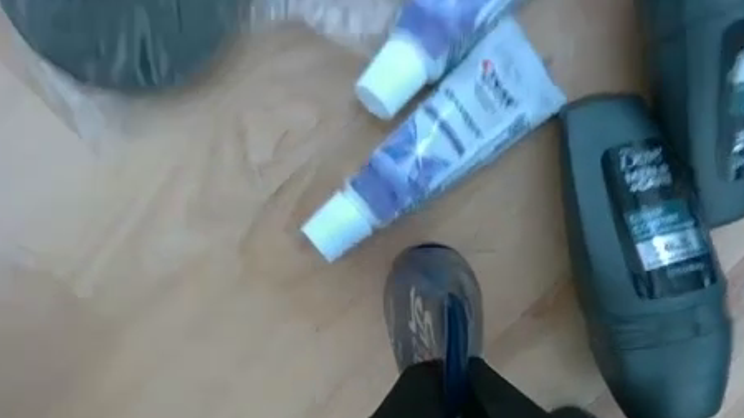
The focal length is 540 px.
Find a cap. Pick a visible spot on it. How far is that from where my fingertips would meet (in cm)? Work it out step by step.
Where the fingertips would meet: pixel (449, 376), depth ≈ 11.0 cm
Cap: pixel (392, 80), depth ≈ 16.0 cm
Forward = object depth − fingertip depth = 16.0 − 11.0 = 5.0 cm
Right of the fingertips ≈ -1.2 cm
Down from the fingertips ≈ -8.0 cm
Total distance = √(forward² + right² + down²) = √(5.0² + (-1.2)² + (-8.0)²) = 9.5 cm
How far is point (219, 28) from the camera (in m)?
0.159
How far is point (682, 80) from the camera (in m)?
0.162
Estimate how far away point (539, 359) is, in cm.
20.4
